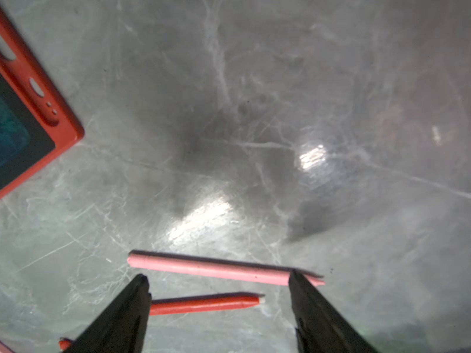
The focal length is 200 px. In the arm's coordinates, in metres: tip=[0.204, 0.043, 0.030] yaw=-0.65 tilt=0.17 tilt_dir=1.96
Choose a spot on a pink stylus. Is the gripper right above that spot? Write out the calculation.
Pink stylus: at (201, 267)
Where the gripper would land: (215, 247)
Offset right in the picture ≈ -0.008 m
Offset up in the picture ≈ -0.013 m
Picture right, in the arm's axes = (cos(yaw), sin(yaw)) = (cos(-0.65), sin(-0.65)) = (0.796, -0.605)
Picture up, in the arm's axes = (-sin(yaw), cos(yaw)) = (0.605, 0.796)
Move = offset right × picture right + offset up × picture up = -0.008 × (0.796, -0.605) + (-0.013) × (0.605, 0.796) = (-0.014, -0.006) m
Goal = tip + move = (0.204, 0.043) + (-0.014, -0.006) = (0.190, 0.037) m
Distance to move = √((-0.014)² + (-0.006)²) = 0.015 m
Lined up (within 0.02 m)? 0.015 < 0.02, so yes
